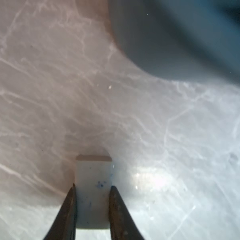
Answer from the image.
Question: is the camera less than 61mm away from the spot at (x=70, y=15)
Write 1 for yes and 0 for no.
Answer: 0

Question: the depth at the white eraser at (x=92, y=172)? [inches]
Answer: approximately 3.3in

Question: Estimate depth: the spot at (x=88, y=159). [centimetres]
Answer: approximately 8.6cm

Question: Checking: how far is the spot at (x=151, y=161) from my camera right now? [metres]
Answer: approximately 0.101m

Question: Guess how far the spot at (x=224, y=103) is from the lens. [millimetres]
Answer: approximately 104mm

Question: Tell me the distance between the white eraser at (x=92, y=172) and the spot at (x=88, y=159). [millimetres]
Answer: approximately 8mm

